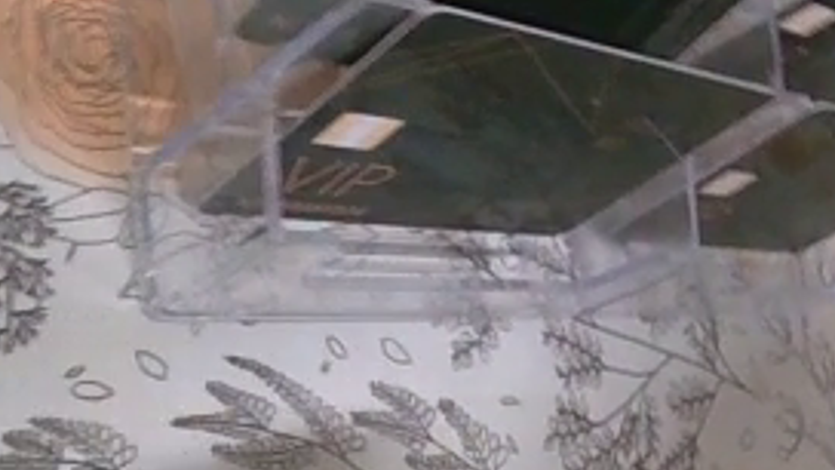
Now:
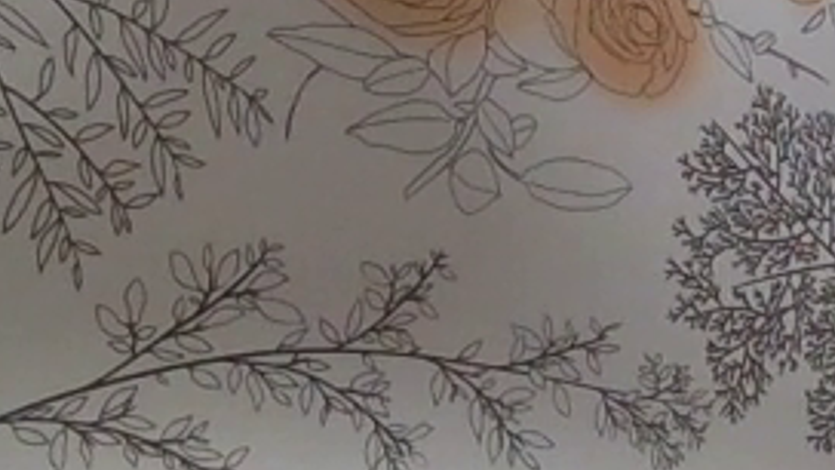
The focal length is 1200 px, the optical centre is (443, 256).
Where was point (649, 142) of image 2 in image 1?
out of view
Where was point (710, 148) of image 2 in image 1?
out of view
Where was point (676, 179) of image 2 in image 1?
out of view
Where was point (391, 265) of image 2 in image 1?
out of view
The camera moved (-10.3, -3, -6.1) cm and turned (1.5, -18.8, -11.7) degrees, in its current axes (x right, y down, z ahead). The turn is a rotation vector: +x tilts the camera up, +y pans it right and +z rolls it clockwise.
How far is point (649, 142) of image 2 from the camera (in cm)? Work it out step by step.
In image 1: out of view, so can't triangulate
Depth by eye: about 19.9 cm
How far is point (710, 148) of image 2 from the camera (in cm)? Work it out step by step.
In image 1: out of view, so can't triangulate
Depth by eye: about 20.5 cm
